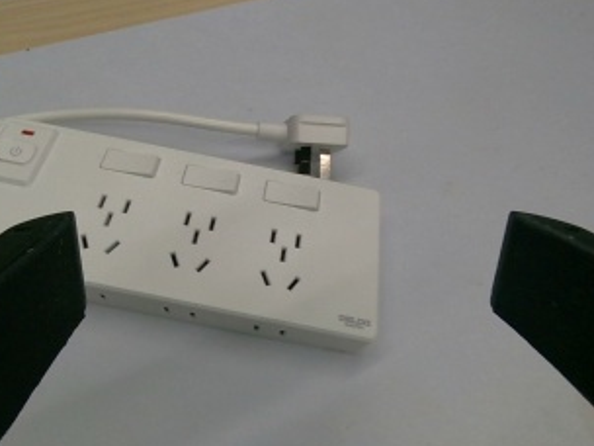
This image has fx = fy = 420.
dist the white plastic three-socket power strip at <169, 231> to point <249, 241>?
40 millimetres.
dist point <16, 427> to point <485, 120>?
336 millimetres.
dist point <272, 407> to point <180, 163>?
132 millimetres.
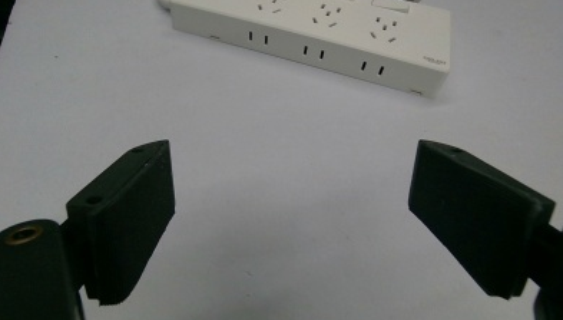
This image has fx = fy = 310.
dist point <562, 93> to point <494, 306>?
187 millimetres.
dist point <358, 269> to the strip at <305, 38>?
157 millimetres.
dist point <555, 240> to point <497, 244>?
11 millimetres.
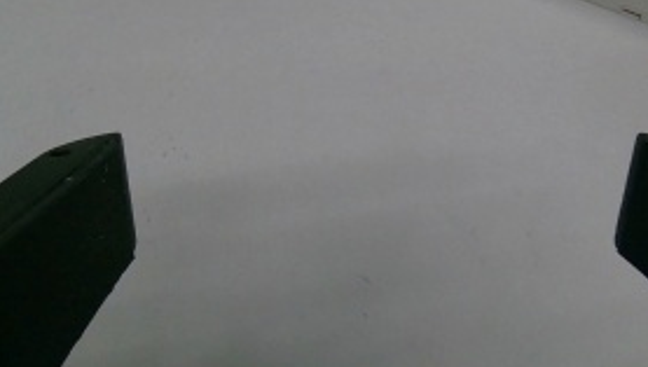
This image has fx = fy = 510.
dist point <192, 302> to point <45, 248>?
62 millimetres.
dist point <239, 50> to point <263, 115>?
29 millimetres.
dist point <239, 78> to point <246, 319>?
78 millimetres.
